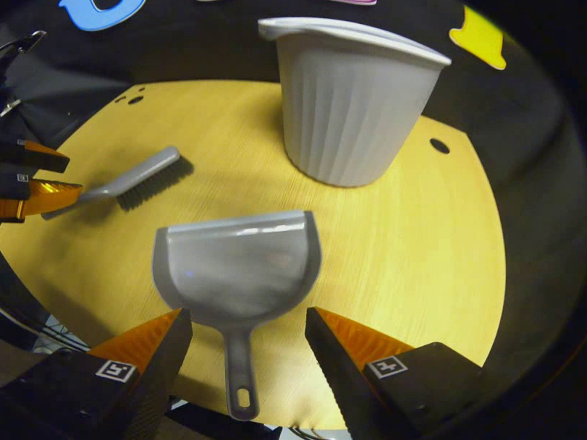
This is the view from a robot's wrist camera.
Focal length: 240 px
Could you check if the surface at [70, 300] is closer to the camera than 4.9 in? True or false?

false

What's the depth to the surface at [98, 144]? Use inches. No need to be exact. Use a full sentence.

From the viewpoint of this photo, the surface at [98, 144] is 16 in away.

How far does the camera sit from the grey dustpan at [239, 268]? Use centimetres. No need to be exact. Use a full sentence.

The grey dustpan at [239, 268] is at a depth of 27 cm.

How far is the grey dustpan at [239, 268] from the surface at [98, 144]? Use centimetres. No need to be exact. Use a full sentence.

The real-world distance between the grey dustpan at [239, 268] and the surface at [98, 144] is approximately 52 cm.

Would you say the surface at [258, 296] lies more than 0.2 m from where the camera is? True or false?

true

